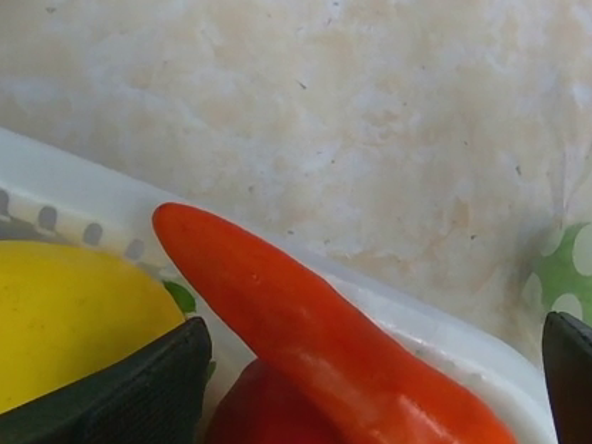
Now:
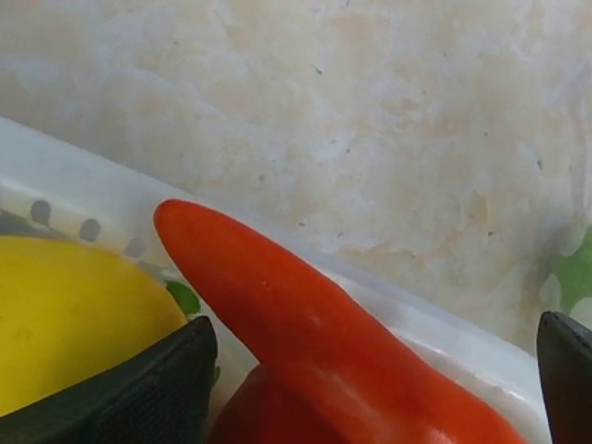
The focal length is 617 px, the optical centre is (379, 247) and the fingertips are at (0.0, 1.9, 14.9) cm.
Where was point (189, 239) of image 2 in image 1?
[185, 239]
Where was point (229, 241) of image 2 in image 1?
[222, 240]
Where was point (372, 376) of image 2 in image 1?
[357, 362]
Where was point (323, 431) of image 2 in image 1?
[312, 415]
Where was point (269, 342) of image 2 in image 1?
[261, 330]
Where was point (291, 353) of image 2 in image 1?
[281, 341]
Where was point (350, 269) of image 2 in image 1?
[338, 268]
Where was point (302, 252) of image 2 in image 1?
[290, 250]
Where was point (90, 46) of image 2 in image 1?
[83, 67]
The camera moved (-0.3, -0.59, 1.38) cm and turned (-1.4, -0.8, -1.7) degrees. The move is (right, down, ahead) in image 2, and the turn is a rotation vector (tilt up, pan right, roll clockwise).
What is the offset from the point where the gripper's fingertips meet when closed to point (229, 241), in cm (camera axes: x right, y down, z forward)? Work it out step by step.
Match in image 1: (222, 240)
Lens distortion: small
Corrected for the turn = (222, 240) rotated by (1.4, 0.8, 1.7) degrees = (232, 220)
Parallax in y = 220 - 241 = -21 px
Pixels from centre = 220 - 247 = -27 px
Depth = (focal length * move down - pixels from centre * move ahead) / parallax = (617 * (-0.59) - (-27) * 1.38) / (-21) = (-364.03 - (-37.26)) / (-21) = -326.77 / (-21) = 15.6 cm
Right of the camera = (x - centre x) * depth / focal length = (229 - 379) * 15.6 / 617 = -3.8 cm
Down from the camera = (y - centre y) * depth / focal length = (241 - 247) * 15.6 / 617 = -0.2 cm
Offset = (right, down, depth) - fingertips = (-3.8, -0.2, 15.6) - (0.0, 1.9, 14.9) = (-3.8, -2.1, 0.7) cm
Would the fingertips close on that exact spot? no
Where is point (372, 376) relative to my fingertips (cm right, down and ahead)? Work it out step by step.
Match in image 1: (357, 362)
Lens distortion: small
Corrected for the turn = (357, 362) rotated by (1.4, 0.8, 1.7) degrees = (363, 346)
Parallax in y = 346 - 376 = -30 px
Pixels from centre = 346 - 247 = 99 px
Depth = (focal length * move down - pixels from centre * move ahead) / parallax = (617 * (-0.59) - 99 * 1.38) / (-30) = (-364.03 - 136.62) / (-30) = -500.65 / (-30) = 16.7 cm
Right of the camera = (x - centre x) * depth / focal length = (372 - 379) * 16.7 / 617 = -0.2 cm
Down from the camera = (y - centre y) * depth / focal length = (376 - 247) * 16.7 / 617 = 3.5 cm
Offset = (right, down, depth) - fingertips = (-0.2, 3.5, 16.7) - (0.0, 1.9, 14.9) = (-0.2, 1.6, 1.8) cm
Would the fingertips close on that exact spot? no
